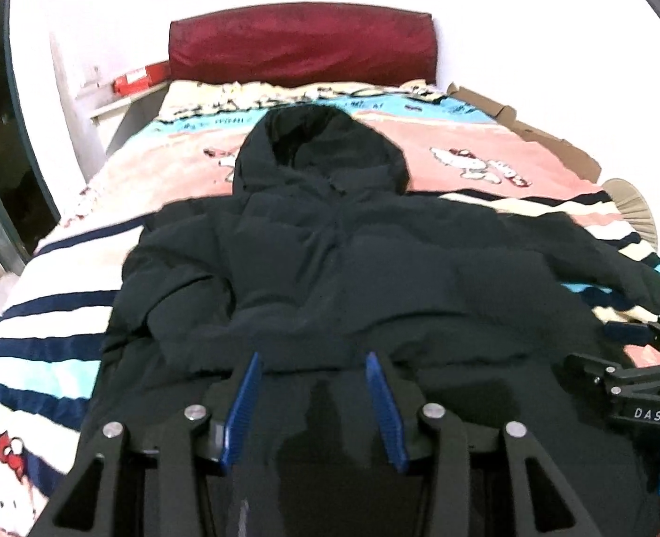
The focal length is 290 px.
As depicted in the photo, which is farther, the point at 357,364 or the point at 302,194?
the point at 302,194

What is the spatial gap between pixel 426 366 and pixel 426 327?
0.030m

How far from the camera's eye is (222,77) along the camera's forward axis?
1153mm

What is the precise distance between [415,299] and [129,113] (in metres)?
1.408

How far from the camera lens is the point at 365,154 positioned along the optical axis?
0.495 meters

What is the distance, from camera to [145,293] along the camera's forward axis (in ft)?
0.676

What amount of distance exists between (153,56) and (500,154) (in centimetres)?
175.2

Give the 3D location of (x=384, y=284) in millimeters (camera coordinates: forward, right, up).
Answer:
(227, 43, -13)

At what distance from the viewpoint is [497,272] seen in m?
0.229

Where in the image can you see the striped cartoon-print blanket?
(46, 341)

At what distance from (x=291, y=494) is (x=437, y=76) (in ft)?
6.267

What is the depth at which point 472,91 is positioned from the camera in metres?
1.103

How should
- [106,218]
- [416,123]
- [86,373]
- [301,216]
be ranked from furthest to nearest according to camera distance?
[416,123] > [106,218] > [301,216] > [86,373]

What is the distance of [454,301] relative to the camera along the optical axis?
0.216 metres

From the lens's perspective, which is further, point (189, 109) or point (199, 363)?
point (189, 109)

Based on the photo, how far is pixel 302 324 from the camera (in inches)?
7.79

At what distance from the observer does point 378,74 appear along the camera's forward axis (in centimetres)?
129.0

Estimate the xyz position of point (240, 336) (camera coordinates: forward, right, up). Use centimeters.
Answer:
(18.7, -6.1, -4.6)
